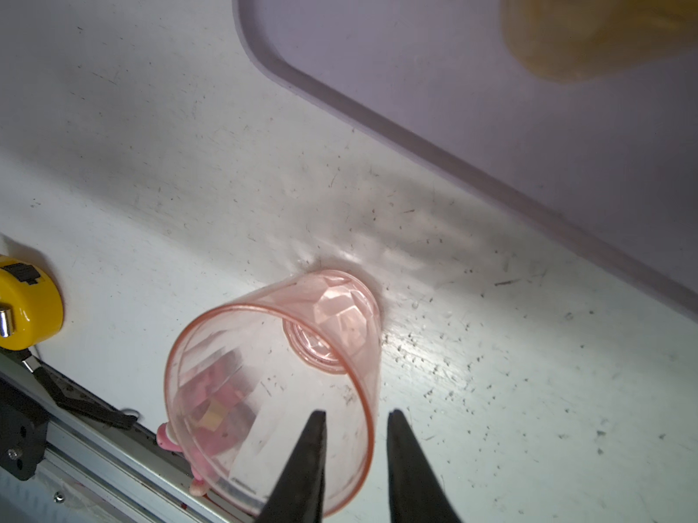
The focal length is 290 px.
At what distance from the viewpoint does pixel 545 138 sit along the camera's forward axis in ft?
0.396

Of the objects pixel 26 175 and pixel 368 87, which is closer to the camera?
pixel 368 87

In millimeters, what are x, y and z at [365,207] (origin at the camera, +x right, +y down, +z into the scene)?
(9, -26, 150)

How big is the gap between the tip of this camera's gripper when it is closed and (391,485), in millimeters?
19

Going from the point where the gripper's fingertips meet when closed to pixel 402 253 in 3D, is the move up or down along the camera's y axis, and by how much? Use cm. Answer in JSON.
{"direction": "up", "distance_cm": 5.3}

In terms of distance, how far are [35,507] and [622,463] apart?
0.460m

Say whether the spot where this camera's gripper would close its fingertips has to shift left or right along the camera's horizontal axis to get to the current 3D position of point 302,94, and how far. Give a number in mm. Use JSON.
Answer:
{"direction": "left", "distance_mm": 22}

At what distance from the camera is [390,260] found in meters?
0.153

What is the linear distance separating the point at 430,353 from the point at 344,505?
83 mm

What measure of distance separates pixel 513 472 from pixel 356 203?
6.39 inches

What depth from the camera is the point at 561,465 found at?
0.503 ft

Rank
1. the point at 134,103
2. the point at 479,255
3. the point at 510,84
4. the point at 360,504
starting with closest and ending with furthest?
the point at 510,84, the point at 479,255, the point at 134,103, the point at 360,504

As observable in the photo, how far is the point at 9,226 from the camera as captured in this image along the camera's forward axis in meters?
0.220

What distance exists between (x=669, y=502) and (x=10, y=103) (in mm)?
435

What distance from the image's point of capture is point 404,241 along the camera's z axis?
149mm

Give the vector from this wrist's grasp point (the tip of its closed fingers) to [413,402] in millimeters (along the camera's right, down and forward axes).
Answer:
(35, 26, 72)

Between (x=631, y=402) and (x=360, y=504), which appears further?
(x=360, y=504)

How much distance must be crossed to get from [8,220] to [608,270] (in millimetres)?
371

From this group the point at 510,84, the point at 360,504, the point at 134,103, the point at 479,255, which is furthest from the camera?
the point at 360,504

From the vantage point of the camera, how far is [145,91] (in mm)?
168

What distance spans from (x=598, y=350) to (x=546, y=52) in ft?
0.415

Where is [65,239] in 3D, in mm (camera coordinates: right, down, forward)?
(-195, -14, 208)

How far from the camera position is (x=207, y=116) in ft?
0.528

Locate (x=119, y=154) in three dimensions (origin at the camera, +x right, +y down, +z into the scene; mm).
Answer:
(-139, -61, 182)

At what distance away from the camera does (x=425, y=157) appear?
12.7 cm

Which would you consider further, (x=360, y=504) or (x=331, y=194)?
(x=360, y=504)

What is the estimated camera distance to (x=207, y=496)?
0.237 meters
